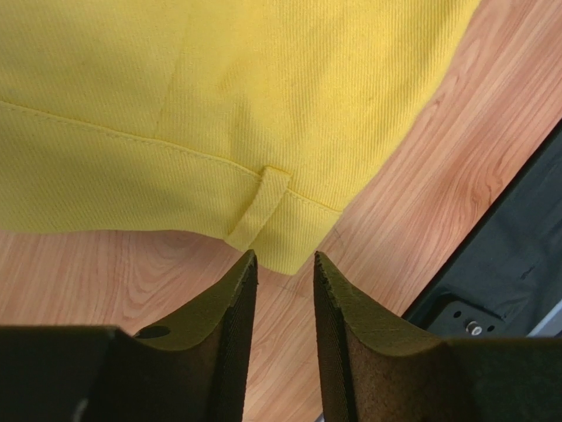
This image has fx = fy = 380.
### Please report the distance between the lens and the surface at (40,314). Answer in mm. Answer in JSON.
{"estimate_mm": 200}

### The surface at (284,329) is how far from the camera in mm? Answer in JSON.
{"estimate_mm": 246}

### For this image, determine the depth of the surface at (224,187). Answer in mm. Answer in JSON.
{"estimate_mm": 163}

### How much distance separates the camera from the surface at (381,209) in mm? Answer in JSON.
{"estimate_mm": 222}

